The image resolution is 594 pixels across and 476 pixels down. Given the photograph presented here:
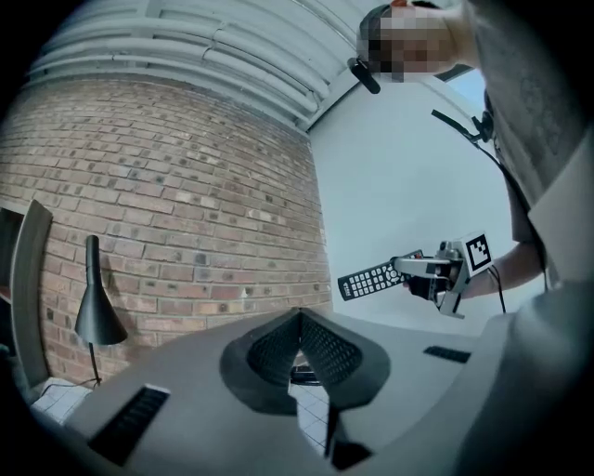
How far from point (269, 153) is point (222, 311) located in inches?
36.49

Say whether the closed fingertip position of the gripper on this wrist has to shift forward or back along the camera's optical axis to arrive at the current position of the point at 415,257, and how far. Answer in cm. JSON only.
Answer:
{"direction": "forward", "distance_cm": 11.5}

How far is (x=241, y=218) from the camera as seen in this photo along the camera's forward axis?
60.4cm

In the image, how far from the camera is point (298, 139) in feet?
3.732

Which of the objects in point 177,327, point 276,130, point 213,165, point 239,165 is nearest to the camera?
point 177,327

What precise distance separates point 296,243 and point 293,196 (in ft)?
0.997

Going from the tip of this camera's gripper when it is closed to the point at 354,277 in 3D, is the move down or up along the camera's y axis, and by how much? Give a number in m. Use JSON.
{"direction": "down", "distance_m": 0.024}

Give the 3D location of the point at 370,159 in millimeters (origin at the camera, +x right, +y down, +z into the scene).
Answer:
(456, -493, 744)

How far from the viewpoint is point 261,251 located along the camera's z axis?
62.0 cm

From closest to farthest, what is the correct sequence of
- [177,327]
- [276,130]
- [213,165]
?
[177,327]
[213,165]
[276,130]

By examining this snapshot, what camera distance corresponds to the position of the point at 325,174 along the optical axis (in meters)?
1.042

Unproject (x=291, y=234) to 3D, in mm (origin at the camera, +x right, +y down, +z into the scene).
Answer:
(-28, -23, 760)

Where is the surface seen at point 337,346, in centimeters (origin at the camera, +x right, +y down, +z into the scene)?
(2.3, 6.0, 6.6)

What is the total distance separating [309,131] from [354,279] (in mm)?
1653

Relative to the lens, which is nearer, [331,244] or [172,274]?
[172,274]

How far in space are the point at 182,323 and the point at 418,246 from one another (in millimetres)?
956

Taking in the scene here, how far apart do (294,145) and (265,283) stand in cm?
110.0

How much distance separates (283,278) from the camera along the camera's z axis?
2.137 ft

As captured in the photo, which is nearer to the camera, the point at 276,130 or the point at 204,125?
the point at 204,125

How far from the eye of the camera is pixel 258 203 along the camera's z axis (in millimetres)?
684

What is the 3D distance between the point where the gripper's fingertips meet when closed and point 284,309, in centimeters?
56.7

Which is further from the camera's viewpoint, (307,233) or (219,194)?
(307,233)

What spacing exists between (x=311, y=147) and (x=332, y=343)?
151.9 centimetres

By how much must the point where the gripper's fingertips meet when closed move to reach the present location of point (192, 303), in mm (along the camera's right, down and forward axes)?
(-366, 168, 283)

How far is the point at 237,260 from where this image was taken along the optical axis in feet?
1.771

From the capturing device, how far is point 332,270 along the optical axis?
33.53 inches

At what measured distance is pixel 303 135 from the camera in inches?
49.06
